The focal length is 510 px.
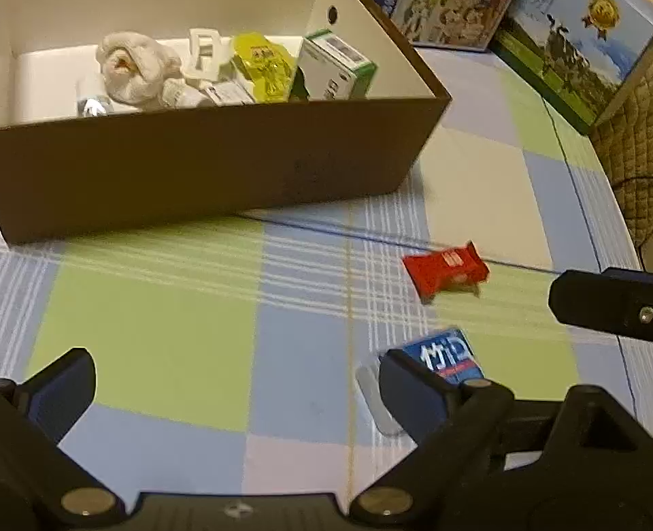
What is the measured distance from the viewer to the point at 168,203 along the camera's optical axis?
0.354m

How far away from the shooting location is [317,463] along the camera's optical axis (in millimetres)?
314

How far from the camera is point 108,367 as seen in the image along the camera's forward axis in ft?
0.999

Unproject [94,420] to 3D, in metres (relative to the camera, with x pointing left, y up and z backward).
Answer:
(0.141, -0.099, -0.282)

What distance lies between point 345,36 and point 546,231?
0.295 metres

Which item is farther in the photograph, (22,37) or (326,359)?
(22,37)

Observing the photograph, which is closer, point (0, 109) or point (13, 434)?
point (13, 434)

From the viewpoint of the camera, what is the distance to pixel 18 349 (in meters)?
0.287

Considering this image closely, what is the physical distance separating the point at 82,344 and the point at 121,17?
0.341 metres

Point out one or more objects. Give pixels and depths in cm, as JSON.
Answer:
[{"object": "green-white carton", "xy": [336, 67], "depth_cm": 36.1}, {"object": "brown box", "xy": [196, 169], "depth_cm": 33.2}, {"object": "yellow packet", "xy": [264, 63], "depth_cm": 48.7}, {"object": "red snack wrapper", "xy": [446, 269], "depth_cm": 40.9}, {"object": "cream cloth", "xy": [132, 70], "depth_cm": 40.9}, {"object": "small blue-white packet", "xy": [445, 356], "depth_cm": 35.2}]

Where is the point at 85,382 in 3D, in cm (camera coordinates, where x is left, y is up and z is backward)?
(6.4, -3.3, -12.4)

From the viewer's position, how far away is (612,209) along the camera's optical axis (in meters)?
0.578

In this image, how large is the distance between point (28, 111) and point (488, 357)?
0.458 metres

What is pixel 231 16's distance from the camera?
0.498 m

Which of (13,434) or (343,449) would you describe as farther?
(343,449)

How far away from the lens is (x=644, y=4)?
52.3 cm

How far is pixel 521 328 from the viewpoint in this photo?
0.430 meters

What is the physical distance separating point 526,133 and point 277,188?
38.1cm
